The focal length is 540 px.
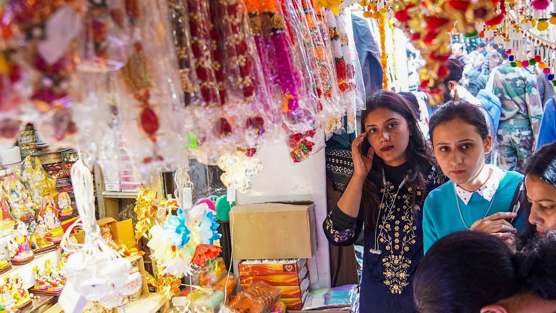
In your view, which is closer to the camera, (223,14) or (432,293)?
(223,14)

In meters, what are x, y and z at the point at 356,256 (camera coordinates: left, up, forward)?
(-0.53, -0.67, 3.52)

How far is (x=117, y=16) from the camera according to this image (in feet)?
2.31

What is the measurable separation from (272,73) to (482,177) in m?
1.45

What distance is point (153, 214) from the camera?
8.06ft

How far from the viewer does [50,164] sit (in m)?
2.71

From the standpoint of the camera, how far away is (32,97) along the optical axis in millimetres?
601

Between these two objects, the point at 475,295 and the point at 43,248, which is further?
the point at 43,248

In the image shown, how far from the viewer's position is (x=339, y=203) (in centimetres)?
258

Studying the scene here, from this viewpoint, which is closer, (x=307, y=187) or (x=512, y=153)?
(x=307, y=187)

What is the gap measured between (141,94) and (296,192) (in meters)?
2.57

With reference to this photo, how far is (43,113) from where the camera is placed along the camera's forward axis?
2.07ft

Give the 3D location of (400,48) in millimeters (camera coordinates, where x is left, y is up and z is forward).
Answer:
(-789, 675, 3493)

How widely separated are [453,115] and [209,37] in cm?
146

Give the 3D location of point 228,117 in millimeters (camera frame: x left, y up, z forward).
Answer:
(87, 66, 986)

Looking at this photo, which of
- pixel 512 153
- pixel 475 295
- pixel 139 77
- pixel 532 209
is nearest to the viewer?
pixel 139 77

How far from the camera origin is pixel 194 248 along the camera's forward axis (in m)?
2.30

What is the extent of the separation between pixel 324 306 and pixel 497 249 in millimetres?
1804

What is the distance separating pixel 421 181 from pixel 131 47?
193cm

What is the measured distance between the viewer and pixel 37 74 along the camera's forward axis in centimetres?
60

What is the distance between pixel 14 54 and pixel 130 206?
247cm

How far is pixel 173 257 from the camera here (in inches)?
85.1

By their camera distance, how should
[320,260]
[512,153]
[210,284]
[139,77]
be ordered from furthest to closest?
[512,153], [320,260], [210,284], [139,77]
